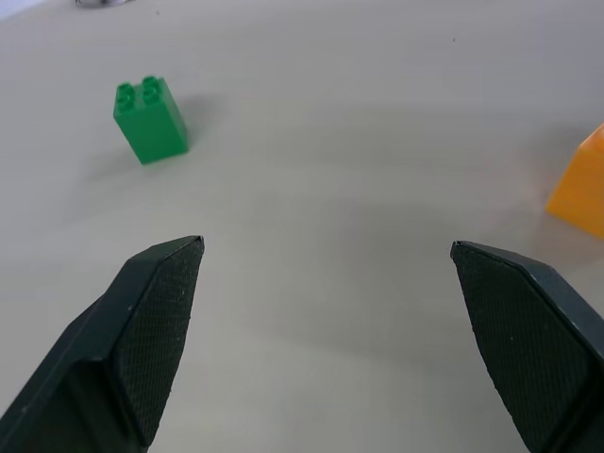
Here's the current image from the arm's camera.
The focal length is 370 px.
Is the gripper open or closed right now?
The gripper is open, with a wide gap between its fingers.
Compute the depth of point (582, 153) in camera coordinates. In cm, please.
roughly 15.6 centimeters
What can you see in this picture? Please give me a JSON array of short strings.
["green toy block", "orange block-like object", "two black gripper fingers", "light grey surface", "partly visible shiny object at the top edge"]
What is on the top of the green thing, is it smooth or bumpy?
It is bumpy, with raised round studs on it.
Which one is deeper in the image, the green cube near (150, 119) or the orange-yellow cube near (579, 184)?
the green cube
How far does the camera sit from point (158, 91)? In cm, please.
roughly 24.0 centimeters
